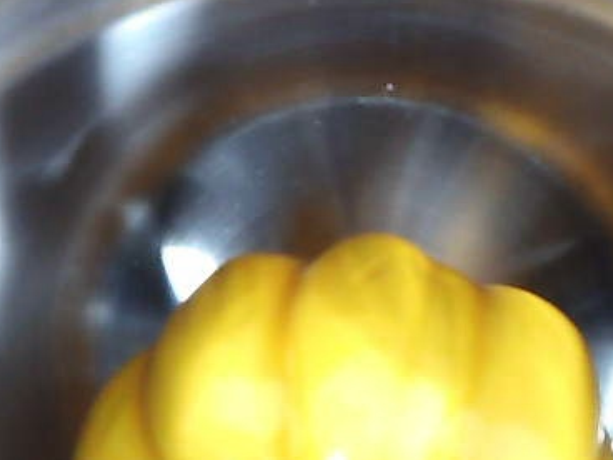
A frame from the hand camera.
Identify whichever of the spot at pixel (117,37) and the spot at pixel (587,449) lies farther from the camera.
The spot at pixel (117,37)
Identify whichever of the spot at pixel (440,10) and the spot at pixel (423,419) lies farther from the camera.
The spot at pixel (440,10)
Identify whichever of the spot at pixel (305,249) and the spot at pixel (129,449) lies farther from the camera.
The spot at pixel (305,249)
